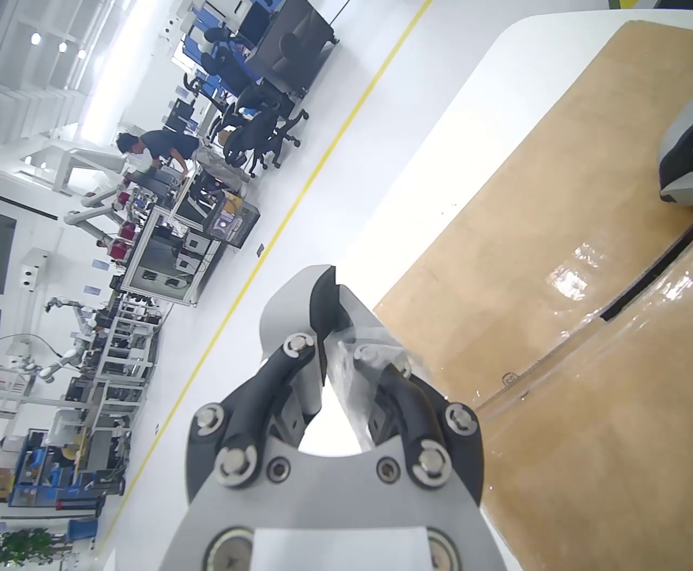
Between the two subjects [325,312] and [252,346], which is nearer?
[325,312]

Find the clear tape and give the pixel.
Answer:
[341,374]

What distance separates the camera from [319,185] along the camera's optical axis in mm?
2115

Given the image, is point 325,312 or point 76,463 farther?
point 76,463

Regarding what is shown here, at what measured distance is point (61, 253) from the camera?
433.5cm

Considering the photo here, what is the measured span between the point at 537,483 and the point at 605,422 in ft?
0.156

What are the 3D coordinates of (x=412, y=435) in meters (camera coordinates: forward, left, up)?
(0.066, -0.019, -0.038)

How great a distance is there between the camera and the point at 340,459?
0.061 m

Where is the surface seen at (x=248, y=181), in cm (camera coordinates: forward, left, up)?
(345.8, 120.2, 144.4)

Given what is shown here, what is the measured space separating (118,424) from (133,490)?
1.435m

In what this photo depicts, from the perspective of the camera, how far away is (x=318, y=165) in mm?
2253

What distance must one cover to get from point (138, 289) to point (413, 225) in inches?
147.86

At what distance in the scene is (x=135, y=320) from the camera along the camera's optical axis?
450.4 cm

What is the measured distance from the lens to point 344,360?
103 millimetres

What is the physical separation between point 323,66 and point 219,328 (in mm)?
3308

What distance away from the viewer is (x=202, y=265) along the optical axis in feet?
10.599

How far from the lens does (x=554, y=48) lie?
35.8 cm

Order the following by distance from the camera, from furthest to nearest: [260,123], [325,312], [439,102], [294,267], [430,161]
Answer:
[260,123] > [294,267] > [439,102] > [430,161] > [325,312]
